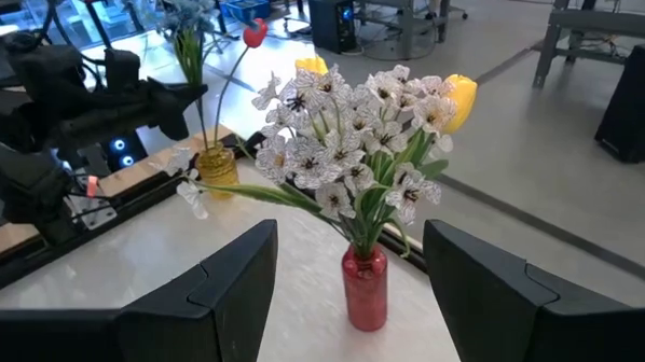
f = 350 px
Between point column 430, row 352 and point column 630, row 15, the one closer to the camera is point column 430, row 352.
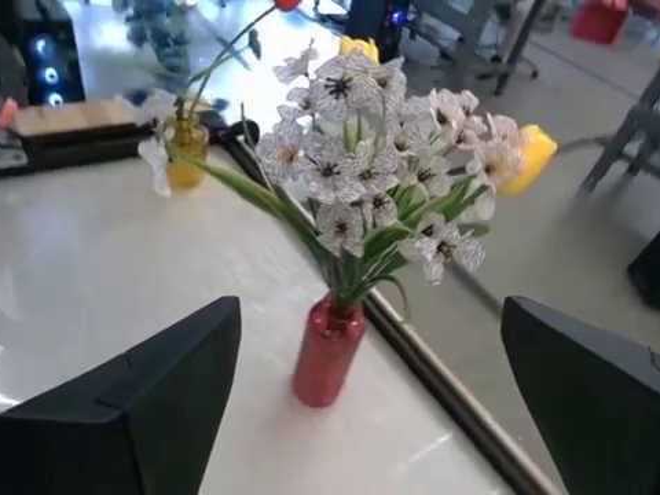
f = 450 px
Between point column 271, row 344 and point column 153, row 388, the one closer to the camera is point column 153, row 388.
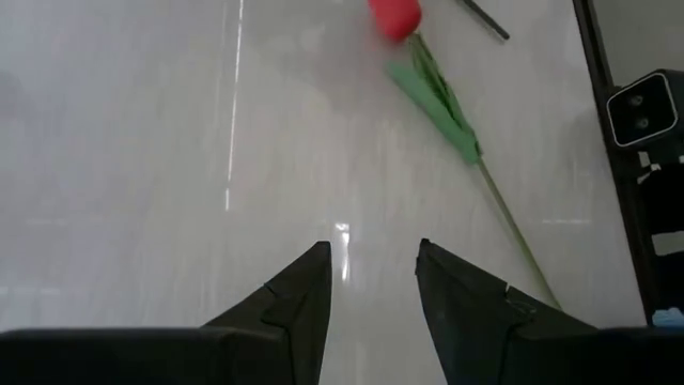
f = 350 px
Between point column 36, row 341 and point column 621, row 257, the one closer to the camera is point column 36, row 341.
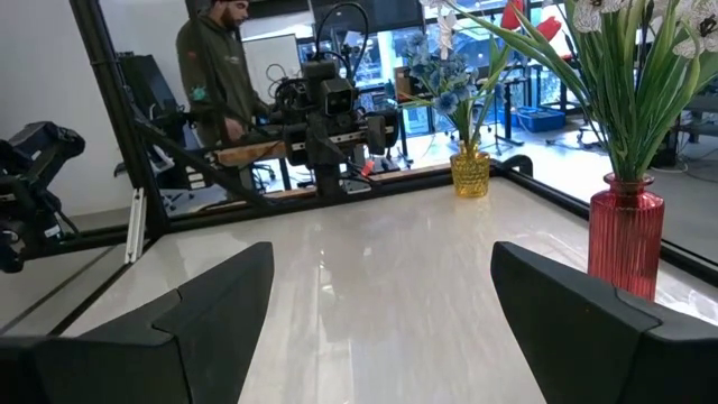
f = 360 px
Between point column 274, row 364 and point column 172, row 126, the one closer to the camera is point column 274, row 364.
